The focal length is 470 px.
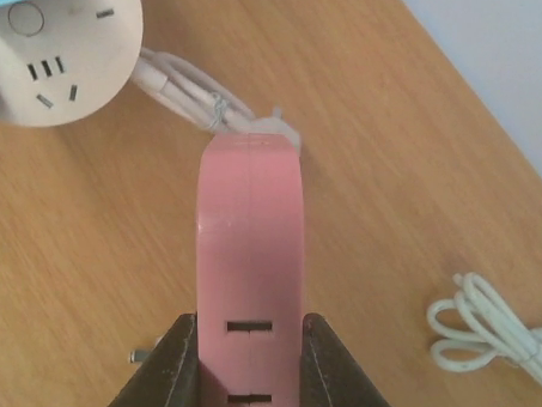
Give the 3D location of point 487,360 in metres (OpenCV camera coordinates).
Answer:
(0.154, 0.112, 0.348)

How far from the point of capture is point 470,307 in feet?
1.15

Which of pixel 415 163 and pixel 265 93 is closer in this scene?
pixel 265 93

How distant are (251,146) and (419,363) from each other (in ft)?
1.04

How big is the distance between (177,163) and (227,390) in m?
0.26

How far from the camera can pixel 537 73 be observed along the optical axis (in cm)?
45.0

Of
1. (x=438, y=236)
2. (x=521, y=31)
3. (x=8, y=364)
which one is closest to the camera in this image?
(x=8, y=364)

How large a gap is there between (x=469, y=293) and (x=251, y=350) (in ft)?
1.01

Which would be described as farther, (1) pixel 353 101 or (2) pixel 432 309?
(1) pixel 353 101

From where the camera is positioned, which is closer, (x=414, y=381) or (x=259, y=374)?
(x=259, y=374)

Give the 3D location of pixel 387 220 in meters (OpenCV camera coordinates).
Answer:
(0.093, 0.014, 0.387)

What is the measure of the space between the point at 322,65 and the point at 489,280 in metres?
0.24

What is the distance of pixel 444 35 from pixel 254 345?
1.660ft

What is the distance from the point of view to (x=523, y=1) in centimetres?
42.8

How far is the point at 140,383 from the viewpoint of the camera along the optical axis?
2.62 inches

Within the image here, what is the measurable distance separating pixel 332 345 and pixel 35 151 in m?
0.27

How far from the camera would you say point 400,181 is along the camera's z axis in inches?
16.11

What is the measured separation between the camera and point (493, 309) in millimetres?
350

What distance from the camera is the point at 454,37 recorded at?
0.49 meters

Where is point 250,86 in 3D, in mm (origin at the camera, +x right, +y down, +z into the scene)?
(-17, -95, 377)

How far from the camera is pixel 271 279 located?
7.2 cm

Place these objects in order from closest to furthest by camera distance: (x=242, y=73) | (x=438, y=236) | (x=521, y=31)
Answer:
(x=242, y=73) → (x=438, y=236) → (x=521, y=31)

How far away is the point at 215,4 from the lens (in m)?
0.39
